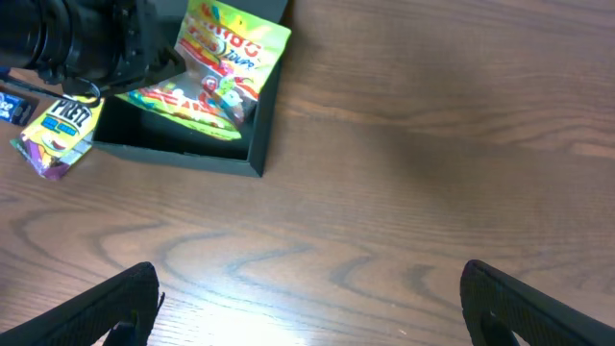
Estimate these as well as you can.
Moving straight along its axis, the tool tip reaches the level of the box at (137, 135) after 36.1 cm.
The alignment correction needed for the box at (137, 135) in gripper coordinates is 24.7 cm to the left and 7.0 cm down.
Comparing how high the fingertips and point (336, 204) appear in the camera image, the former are lower.
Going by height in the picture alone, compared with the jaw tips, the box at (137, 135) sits higher.
